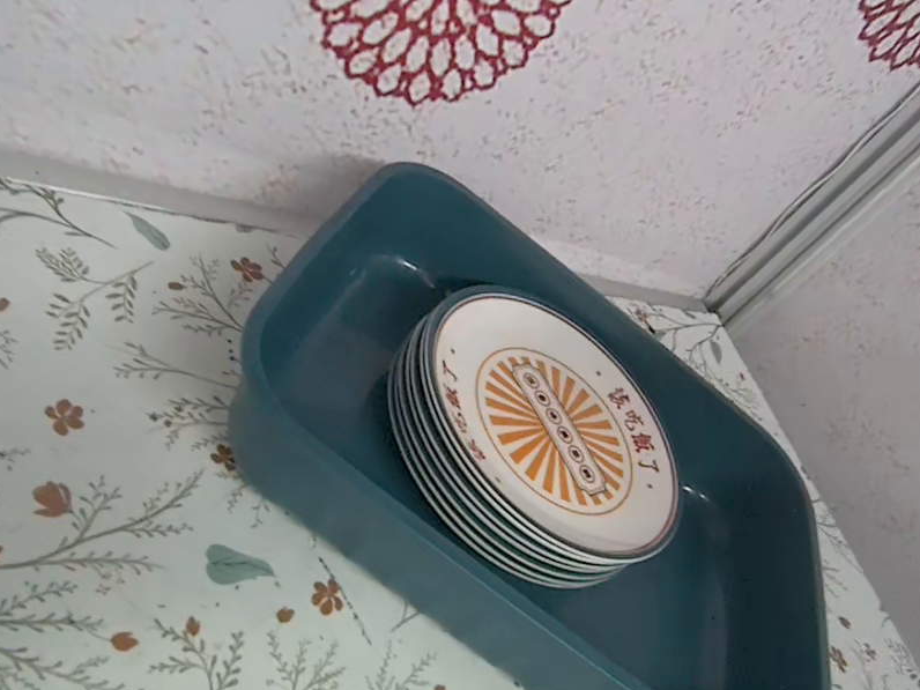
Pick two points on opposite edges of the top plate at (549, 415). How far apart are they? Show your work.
Real size ≈ 17.6 cm
Edge pixels: (432, 327), (674, 520)
Size in the image = √((674 - 432)² + (520 - 327)²) = 310 px
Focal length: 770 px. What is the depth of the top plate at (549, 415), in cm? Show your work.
Depth = focal length · real size / size in the image = 770 · 17.6 / 310 = 43.7 cm
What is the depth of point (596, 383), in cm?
50.6
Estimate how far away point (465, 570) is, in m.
0.330
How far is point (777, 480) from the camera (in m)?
0.535
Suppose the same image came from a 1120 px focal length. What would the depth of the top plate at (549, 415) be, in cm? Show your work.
Depth = focal length · real size / size in the image = 1120 · 17.6 / 310 = 63.6 cm
